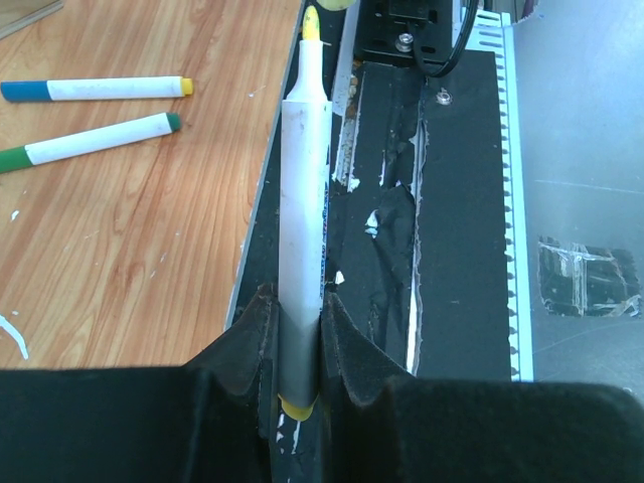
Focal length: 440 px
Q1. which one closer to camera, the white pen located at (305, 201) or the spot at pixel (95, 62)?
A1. white pen located at (305, 201)

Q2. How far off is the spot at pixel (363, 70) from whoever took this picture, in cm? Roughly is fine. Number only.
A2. 31

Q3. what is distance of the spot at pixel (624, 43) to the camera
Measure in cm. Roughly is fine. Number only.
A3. 34

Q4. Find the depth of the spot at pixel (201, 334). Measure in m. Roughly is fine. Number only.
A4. 0.23

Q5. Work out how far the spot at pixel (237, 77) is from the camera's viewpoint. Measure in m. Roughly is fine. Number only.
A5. 0.30

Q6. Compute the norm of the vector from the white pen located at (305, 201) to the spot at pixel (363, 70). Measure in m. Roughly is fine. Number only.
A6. 0.24

